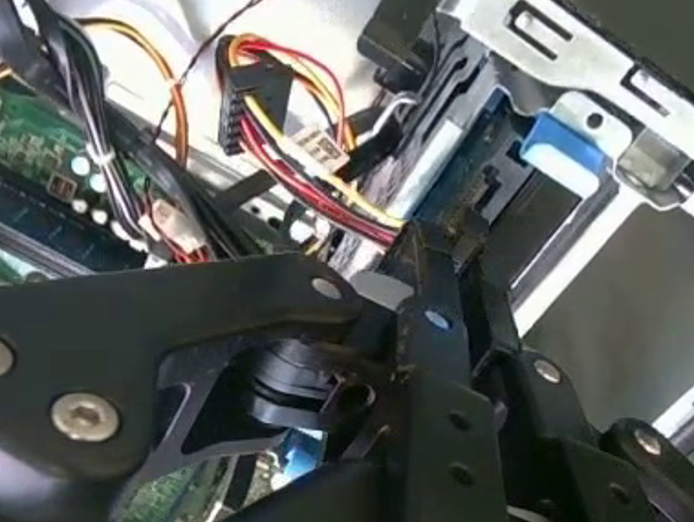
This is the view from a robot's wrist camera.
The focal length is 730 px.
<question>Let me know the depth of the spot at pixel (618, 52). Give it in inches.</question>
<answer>Approx. 5.0 inches.</answer>
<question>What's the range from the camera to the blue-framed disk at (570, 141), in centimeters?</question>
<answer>Approx. 14.6 centimeters.</answer>
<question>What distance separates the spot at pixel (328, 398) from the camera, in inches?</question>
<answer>Approx. 4.3 inches.</answer>
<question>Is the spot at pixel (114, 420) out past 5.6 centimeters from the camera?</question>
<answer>Yes.</answer>
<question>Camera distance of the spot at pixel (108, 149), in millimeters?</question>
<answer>Approx. 250 millimeters.</answer>
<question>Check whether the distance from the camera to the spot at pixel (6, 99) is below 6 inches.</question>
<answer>No.</answer>
